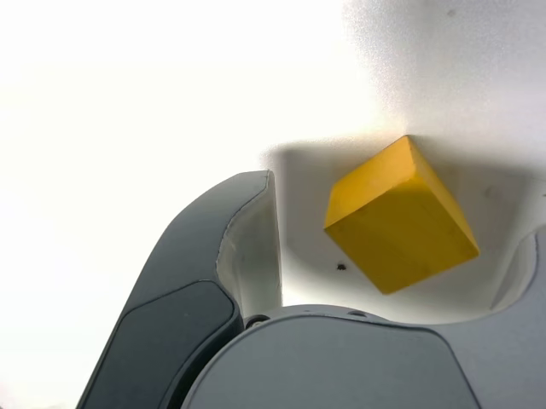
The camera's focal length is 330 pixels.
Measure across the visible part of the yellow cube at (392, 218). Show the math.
True span ≈ 5.2 cm
Endpoints: (357, 169), (432, 275)
Span in the image = √((432 - 357)² + (275 - 169)²) = 130 px
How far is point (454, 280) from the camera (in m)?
0.170
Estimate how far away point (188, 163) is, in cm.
17.5
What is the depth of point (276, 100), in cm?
14.7
